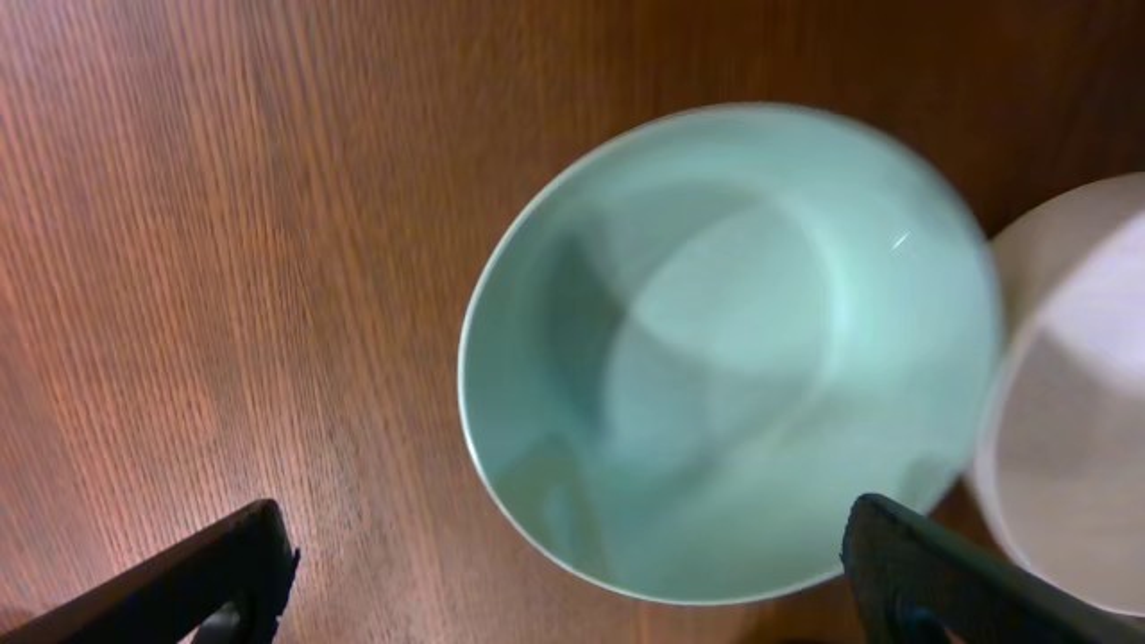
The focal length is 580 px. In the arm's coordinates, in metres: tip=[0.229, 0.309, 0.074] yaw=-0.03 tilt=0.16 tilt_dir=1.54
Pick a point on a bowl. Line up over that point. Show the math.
Bowl: at (1060, 462)
Spot straight below the gripper: (572, 353)
Gap right in the picture ~ 0.159 m
Gap up in the picture ~ -0.036 m
Picture right, in the arm's axes = (cos(yaw), sin(yaw)) = (cos(-0.03), sin(-0.03)) = (1.000, -0.030)
Picture up, in the arm's axes = (-sin(yaw), cos(yaw)) = (0.030, 1.000)
Move = gap right * picture right + gap up * picture up = 0.159 * (1.000, -0.030) + (-0.036) * (0.030, 1.000) = (0.158, -0.041) m
Goal = tip + move = (0.229, 0.309) + (0.158, -0.041) = (0.387, 0.268) m
Length of the move = sqrt(0.158**2 + (-0.041)**2) = 0.163 m
Already lined up (within 0.02 m)? 0.163 >= 0.02, so no
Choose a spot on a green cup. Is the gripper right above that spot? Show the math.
Green cup: at (725, 364)
Spot straight below the gripper: (572, 353)
Gap right in the picture ~ 0.047 m
Gap up in the picture ~ -0.004 m
Picture right, in the arm's axes = (cos(yaw), sin(yaw)) = (cos(-0.03), sin(-0.03)) = (1.000, -0.030)
Picture up, in the arm's axes = (-sin(yaw), cos(yaw)) = (0.030, 1.000)
Move = gap right * picture right + gap up * picture up = 0.047 * (1.000, -0.030) + (-0.004) * (0.030, 1.000) = (0.047, -0.005) m
Goal = tip + move = (0.229, 0.309) + (0.047, -0.005) = (0.276, 0.304) m
Length of the move = sqrt(0.047**2 + (-0.005)**2) = 0.047 m
Lined up (within 0.02 m)? 0.047 >= 0.02, so no
